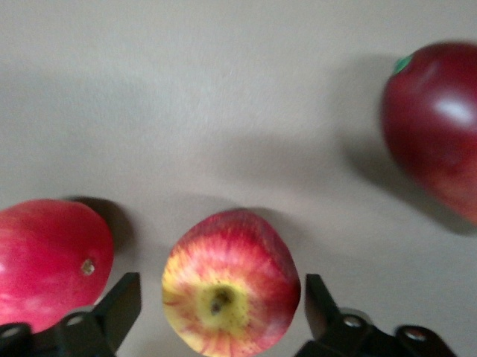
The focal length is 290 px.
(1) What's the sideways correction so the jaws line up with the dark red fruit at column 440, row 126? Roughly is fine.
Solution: Something like 4 inches to the right.
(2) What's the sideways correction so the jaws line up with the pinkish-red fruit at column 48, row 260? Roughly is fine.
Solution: Something like 3 inches to the left.
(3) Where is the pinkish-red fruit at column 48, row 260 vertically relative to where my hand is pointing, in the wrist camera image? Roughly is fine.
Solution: Go 1 inch up.
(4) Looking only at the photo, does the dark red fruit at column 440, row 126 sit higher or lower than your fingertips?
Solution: In the photo, the dark red fruit at column 440, row 126 appears higher than the fingertips.
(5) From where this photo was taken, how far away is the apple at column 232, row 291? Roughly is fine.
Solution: 5 inches.
